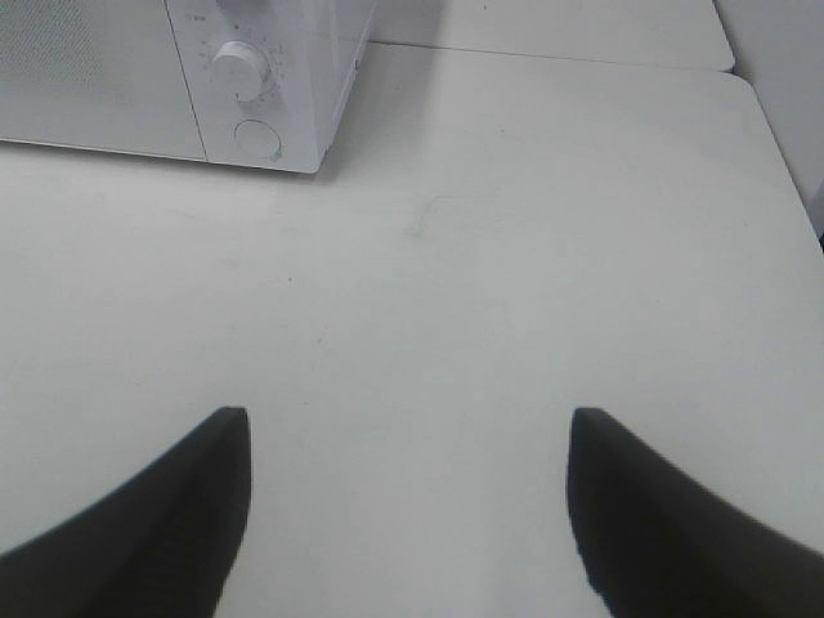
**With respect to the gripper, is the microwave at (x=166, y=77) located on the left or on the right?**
left

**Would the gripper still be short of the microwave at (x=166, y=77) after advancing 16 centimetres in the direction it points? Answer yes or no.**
yes

